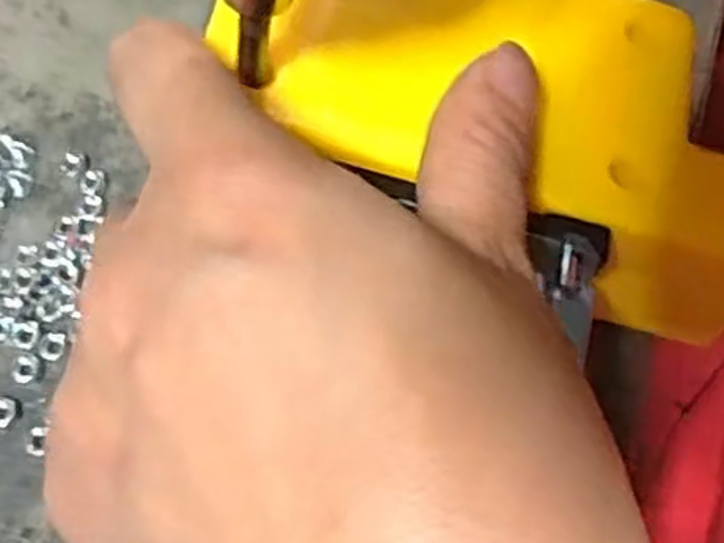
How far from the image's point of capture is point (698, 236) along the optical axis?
184 millimetres

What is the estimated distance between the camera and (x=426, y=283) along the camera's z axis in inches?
4.92

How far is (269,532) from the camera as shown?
11.6cm

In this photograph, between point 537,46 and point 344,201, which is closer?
point 344,201

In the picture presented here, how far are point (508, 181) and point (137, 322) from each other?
6.8cm

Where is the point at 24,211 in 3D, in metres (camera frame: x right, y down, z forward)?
(-0.087, -0.015, 0.241)

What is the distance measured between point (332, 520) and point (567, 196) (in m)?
0.10

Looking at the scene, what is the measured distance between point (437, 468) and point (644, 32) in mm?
132

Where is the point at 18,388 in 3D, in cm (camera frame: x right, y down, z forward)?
(-8.2, 2.8, 22.1)

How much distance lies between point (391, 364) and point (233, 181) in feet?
0.12

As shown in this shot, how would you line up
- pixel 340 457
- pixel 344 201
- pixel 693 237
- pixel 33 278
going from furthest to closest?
pixel 33 278 → pixel 693 237 → pixel 344 201 → pixel 340 457

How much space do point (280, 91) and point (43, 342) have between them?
0.09 meters

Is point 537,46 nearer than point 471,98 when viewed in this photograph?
No

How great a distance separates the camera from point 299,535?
113mm

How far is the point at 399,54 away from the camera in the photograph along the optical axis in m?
0.19

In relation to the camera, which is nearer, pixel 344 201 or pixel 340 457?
pixel 340 457

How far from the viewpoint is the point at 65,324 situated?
22.6 cm

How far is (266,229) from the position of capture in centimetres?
13.0

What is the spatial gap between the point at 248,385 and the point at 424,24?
0.10 m

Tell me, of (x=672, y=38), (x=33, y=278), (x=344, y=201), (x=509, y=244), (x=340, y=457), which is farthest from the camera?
(x=33, y=278)

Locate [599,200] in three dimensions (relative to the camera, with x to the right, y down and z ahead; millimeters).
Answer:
(47, -14, 184)

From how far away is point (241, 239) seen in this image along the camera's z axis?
5.13 inches

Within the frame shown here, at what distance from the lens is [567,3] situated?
204 millimetres
